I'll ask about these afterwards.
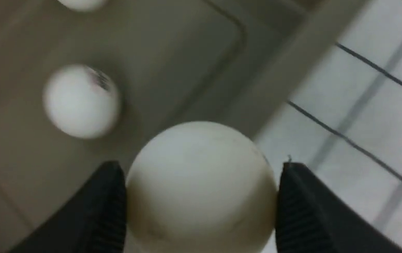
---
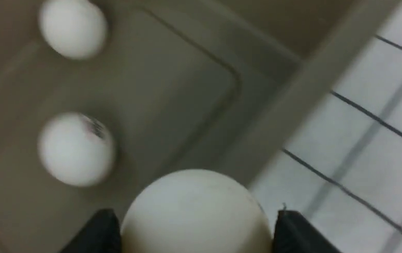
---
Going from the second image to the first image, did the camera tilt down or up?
down

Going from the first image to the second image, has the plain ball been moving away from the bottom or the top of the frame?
the top

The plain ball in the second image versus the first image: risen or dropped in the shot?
dropped

